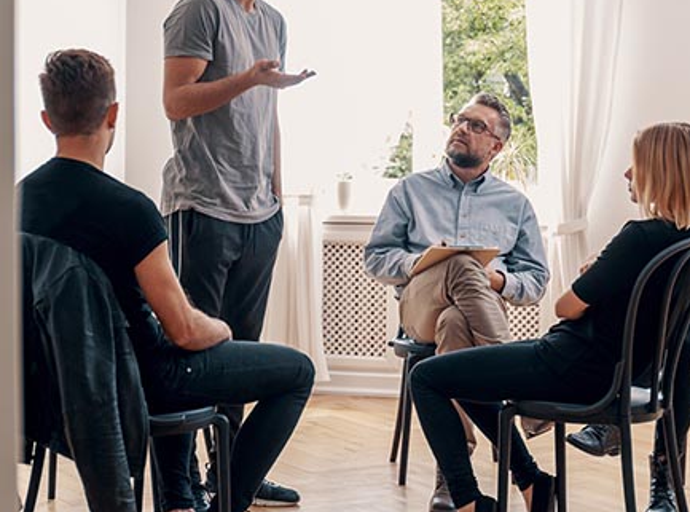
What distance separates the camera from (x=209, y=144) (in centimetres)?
333

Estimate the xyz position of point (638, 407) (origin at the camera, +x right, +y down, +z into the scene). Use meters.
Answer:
(0.67, 0.34, 2.81)

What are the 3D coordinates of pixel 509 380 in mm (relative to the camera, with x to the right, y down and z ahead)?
(373, 282, 2815)

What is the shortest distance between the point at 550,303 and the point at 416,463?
4.85 ft

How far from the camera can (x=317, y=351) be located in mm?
5465

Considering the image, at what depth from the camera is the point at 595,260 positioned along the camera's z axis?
2788 millimetres

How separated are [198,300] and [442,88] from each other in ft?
8.83

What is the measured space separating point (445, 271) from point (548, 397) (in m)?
0.77

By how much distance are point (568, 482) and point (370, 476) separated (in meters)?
0.62

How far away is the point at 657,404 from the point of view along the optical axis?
284 centimetres

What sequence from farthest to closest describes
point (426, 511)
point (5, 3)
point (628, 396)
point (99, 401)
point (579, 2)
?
1. point (579, 2)
2. point (426, 511)
3. point (628, 396)
4. point (99, 401)
5. point (5, 3)

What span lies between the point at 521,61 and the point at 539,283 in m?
2.17

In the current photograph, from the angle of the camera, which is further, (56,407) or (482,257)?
(482,257)

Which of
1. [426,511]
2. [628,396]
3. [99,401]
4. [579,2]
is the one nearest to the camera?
[99,401]

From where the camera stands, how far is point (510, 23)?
565 centimetres

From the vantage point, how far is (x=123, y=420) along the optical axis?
7.82ft

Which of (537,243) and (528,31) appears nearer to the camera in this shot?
(537,243)

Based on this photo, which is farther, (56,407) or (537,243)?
(537,243)

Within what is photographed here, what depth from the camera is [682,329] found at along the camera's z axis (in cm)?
286

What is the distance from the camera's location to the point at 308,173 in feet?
18.3

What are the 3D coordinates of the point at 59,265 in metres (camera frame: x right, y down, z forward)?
(-0.53, 0.02, 2.32)

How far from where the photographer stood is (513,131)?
562cm

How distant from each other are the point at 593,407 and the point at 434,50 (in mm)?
3195
